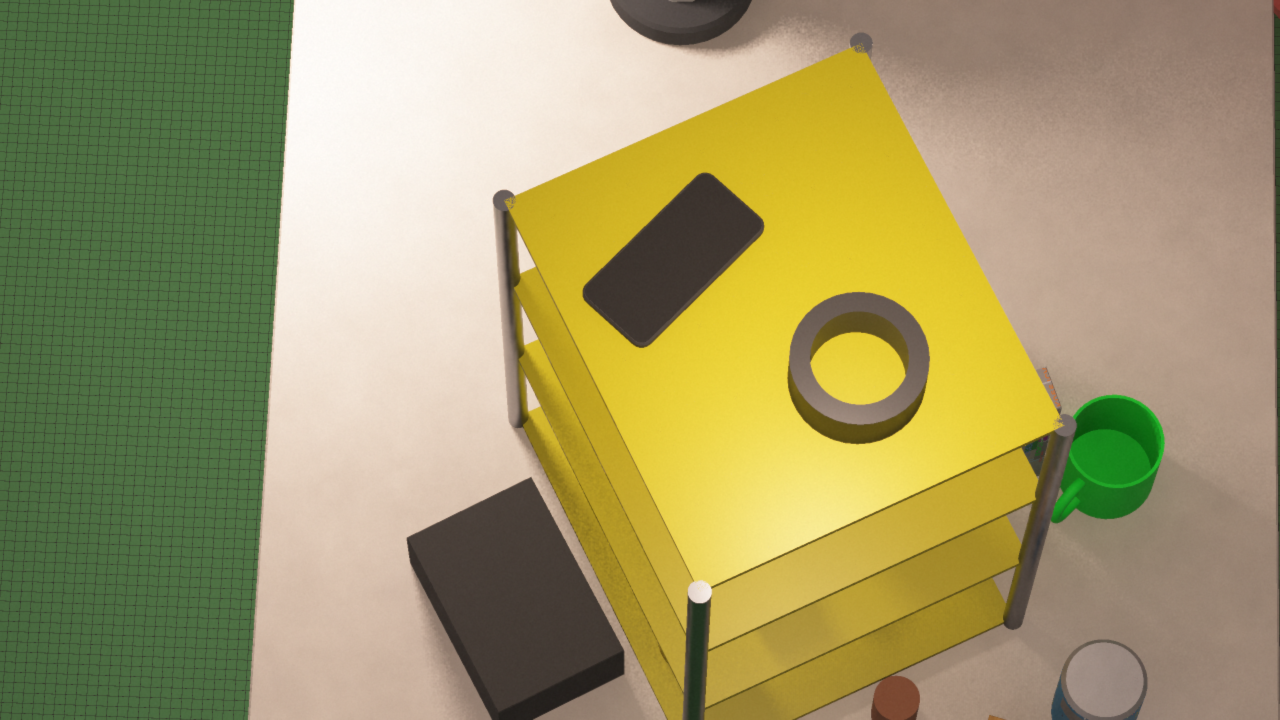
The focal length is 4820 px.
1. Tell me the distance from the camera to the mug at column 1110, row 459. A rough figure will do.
Around 4.3 m.
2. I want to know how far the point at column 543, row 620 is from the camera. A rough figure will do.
The camera is 4.2 m from the point at column 543, row 620.
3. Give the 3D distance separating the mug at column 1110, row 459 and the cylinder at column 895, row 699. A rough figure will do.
Close to 0.3 m.
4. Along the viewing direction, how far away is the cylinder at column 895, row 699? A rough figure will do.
Approximately 4.2 m.
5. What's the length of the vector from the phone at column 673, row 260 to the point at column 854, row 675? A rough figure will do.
They're about 0.6 m apart.
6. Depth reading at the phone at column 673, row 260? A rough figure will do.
Around 3.8 m.
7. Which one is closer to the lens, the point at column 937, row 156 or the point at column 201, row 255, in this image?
The point at column 937, row 156, it seems.
